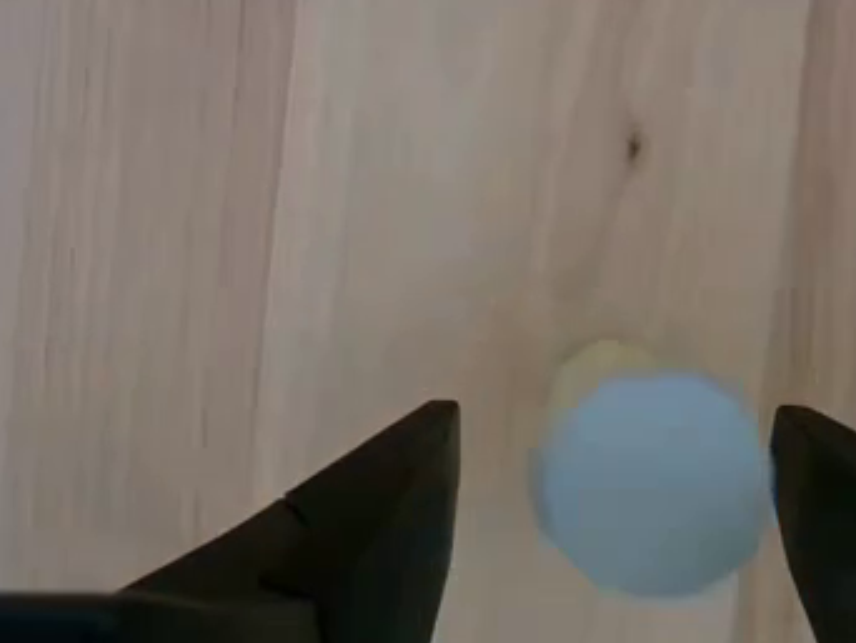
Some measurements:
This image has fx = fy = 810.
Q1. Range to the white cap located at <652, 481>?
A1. 0.09 meters

